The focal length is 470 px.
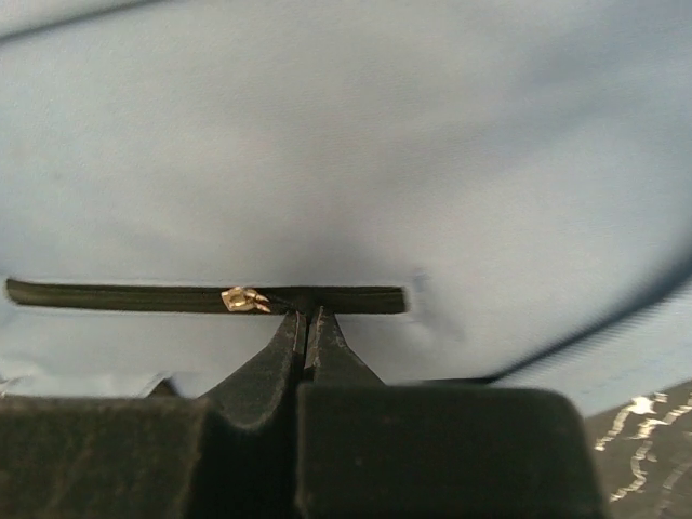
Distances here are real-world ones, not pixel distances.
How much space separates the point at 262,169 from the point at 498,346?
10.7cm

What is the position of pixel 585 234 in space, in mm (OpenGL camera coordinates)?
(79, 8, -156)

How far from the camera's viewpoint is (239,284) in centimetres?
17.8

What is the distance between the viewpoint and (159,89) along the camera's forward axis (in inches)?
6.10

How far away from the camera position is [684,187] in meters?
0.144

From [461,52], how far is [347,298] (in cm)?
9.0

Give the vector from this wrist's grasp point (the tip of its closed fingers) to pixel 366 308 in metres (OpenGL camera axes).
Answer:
(0.019, 0.001, -0.027)

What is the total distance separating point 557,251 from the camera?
16.0cm

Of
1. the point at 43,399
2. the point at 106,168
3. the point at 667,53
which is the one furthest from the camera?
the point at 106,168

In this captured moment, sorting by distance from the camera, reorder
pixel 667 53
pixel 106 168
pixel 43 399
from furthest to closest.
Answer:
pixel 106 168 > pixel 667 53 > pixel 43 399

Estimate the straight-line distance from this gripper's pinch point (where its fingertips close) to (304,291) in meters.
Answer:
0.027

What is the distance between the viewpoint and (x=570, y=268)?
16.1 cm

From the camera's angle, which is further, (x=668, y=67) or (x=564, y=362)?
(x=564, y=362)

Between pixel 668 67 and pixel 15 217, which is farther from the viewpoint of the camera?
pixel 15 217

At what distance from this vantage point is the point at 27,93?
6.23 inches

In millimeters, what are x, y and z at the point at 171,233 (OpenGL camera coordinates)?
(-65, 10, -174)

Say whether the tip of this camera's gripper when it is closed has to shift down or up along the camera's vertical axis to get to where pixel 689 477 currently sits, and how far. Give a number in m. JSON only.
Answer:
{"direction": "down", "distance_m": 0.086}

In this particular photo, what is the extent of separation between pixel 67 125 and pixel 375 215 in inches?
4.43

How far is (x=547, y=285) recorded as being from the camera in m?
0.165

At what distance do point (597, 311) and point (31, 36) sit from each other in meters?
0.214

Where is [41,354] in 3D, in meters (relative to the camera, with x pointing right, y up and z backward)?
(-0.133, -0.041, -0.200)

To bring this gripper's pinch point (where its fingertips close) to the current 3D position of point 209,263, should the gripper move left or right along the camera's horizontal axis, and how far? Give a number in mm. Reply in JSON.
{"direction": "left", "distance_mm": 41}

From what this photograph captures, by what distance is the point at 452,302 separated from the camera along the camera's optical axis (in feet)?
0.569

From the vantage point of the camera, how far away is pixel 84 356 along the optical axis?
19.7 cm

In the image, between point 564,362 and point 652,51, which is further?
point 564,362

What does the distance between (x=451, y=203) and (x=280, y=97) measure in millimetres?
66

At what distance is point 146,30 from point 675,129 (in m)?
0.164
